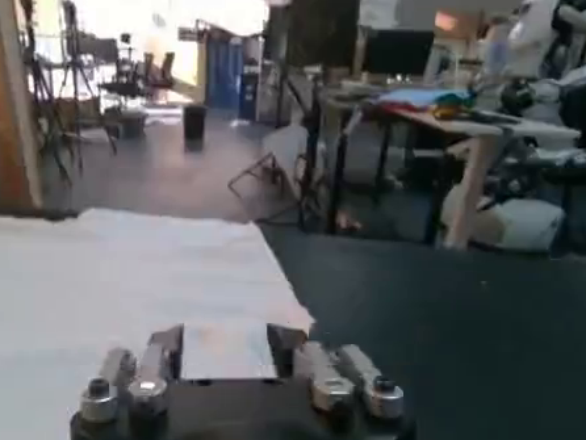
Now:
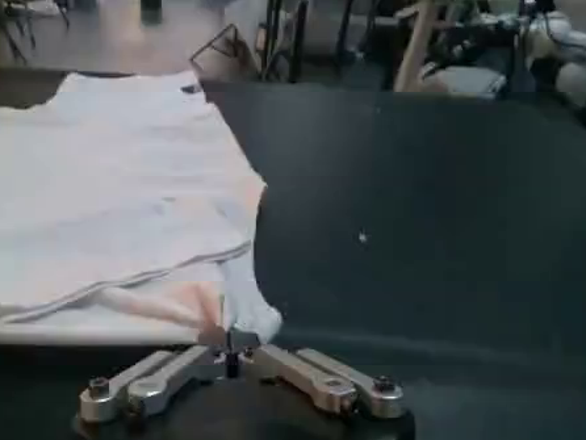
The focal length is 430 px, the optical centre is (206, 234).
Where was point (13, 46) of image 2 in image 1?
[62, 169]
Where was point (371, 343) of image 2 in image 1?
out of view
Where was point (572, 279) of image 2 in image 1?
out of view
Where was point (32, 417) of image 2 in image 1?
out of view
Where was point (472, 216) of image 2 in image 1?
out of view
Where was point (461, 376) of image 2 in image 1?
out of view
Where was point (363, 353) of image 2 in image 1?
out of view
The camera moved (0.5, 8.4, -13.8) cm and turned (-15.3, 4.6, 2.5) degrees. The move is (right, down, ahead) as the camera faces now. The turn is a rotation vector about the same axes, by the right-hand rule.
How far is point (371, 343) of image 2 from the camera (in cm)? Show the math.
Same point in image 1: out of view, so can't triangulate
Depth by eye ≈ 25.9 cm
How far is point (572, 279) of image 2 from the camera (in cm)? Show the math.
Same point in image 1: out of view, so can't triangulate
Depth by eye ≈ 31.0 cm
